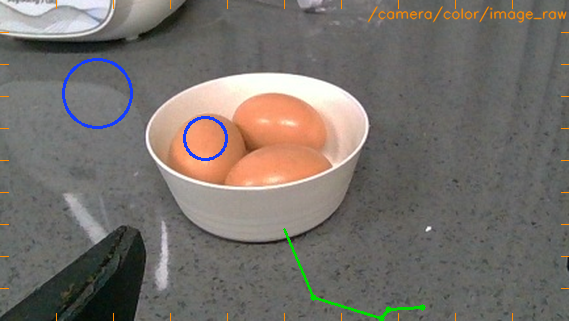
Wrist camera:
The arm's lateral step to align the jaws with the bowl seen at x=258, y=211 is 3.0 cm to the left.
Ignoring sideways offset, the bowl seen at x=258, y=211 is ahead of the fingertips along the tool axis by 11.4 cm.
